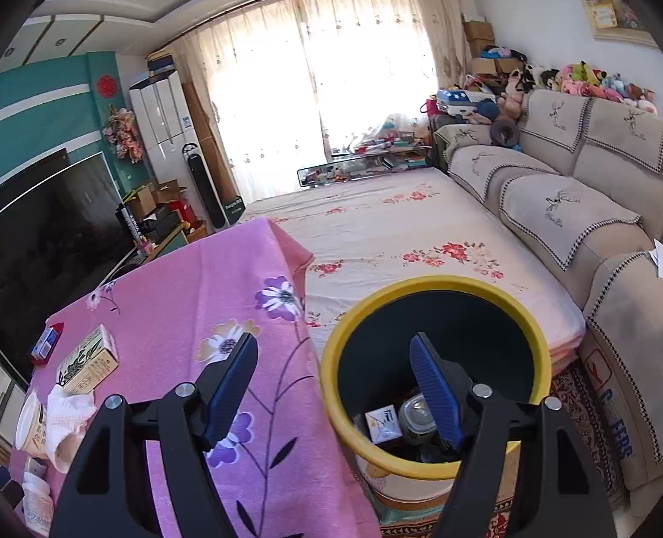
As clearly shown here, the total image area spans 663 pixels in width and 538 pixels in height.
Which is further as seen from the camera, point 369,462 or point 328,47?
point 328,47

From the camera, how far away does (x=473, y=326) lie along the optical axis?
0.294m

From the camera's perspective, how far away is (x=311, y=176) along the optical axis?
2375 mm

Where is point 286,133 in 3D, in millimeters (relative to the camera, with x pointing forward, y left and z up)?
(2394, 451, 1367)

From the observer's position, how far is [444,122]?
179.7cm

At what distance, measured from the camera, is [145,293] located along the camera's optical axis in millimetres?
341

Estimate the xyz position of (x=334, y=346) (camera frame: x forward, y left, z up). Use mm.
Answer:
(264, -3, -80)

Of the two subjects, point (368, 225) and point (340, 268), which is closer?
point (340, 268)

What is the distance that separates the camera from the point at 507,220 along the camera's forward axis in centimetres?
109.5

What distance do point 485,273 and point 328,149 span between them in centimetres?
208.5

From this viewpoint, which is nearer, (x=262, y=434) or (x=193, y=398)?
(x=193, y=398)

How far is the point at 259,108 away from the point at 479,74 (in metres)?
2.172

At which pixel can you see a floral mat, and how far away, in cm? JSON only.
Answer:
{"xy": [400, 230], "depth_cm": 135.9}

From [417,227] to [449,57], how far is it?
2055 mm

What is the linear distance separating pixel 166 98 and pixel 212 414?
2.734 meters

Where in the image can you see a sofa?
(594, 205)

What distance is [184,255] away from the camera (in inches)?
15.02

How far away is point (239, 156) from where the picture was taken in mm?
2480

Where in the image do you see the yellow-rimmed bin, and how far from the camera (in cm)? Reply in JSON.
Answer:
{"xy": [435, 291], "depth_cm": 30.6}

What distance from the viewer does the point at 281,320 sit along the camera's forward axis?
9.80 inches
